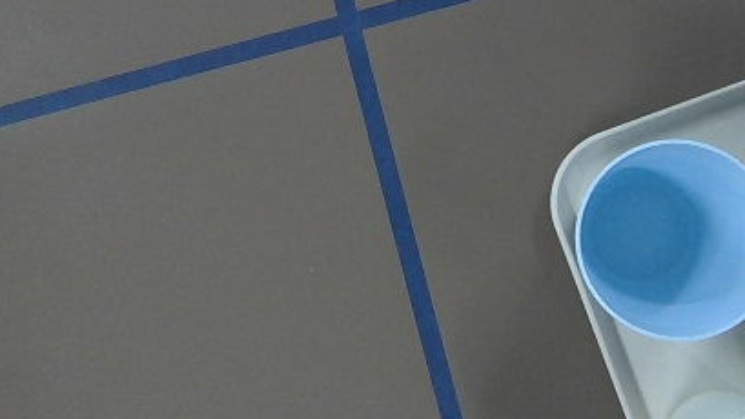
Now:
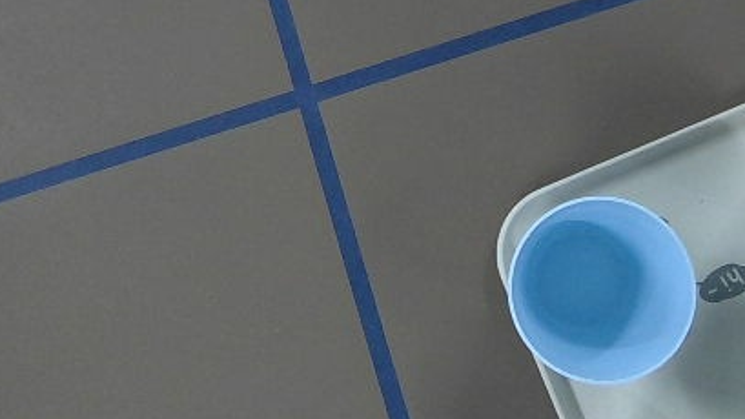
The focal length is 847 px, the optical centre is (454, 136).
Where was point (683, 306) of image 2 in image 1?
out of view
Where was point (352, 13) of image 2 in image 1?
out of view
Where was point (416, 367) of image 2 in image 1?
[458, 316]
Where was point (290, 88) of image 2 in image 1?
[333, 13]
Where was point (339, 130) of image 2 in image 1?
[385, 61]
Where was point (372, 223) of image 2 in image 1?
[417, 162]
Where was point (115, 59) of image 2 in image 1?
out of view
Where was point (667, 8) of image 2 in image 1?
out of view
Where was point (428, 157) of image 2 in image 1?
[480, 95]
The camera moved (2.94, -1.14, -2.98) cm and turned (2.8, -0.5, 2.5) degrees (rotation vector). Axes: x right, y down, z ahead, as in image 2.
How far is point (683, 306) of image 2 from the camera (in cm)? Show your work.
Match in image 1: out of view, so can't triangulate
Estimated depth ≈ 35.5 cm
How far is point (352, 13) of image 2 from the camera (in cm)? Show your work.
Match in image 1: out of view, so can't triangulate
Estimated depth ≈ 45.4 cm
